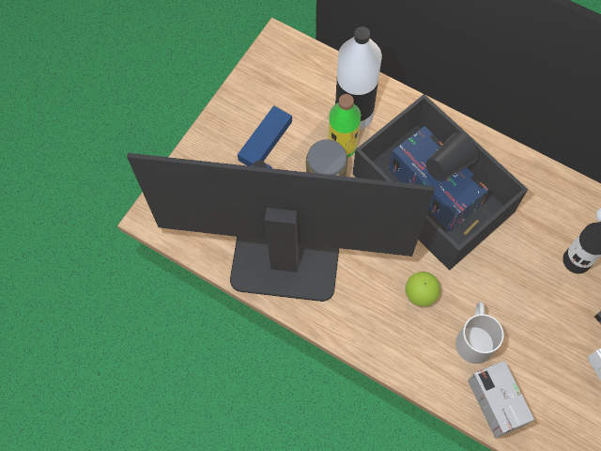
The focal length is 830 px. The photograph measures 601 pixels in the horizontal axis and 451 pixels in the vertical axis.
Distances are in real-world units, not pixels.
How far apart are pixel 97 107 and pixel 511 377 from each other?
5.898 ft

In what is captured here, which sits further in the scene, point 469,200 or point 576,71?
point 576,71

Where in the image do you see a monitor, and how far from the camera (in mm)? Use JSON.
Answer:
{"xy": [285, 218], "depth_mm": 1500}

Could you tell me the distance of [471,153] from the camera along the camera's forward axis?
1.71 meters

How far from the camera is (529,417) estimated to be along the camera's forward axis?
1.57 m

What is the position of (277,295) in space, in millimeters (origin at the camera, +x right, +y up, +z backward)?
(-48, -145, -1730)

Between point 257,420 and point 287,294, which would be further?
point 257,420

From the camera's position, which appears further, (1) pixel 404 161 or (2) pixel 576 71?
(2) pixel 576 71

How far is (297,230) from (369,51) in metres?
0.38

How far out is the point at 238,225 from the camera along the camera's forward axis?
5.297 ft

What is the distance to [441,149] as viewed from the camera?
1.71 metres

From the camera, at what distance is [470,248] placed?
68.42 inches

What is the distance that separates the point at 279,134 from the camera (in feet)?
6.09

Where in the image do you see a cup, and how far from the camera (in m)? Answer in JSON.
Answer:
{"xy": [452, 156], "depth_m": 1.696}

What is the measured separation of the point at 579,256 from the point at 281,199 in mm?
639

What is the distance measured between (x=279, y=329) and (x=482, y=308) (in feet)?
3.31

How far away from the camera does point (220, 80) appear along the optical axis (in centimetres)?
287.8

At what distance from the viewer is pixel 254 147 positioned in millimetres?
1833

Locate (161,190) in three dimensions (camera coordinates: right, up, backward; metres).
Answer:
(-0.251, 0.063, -1.499)
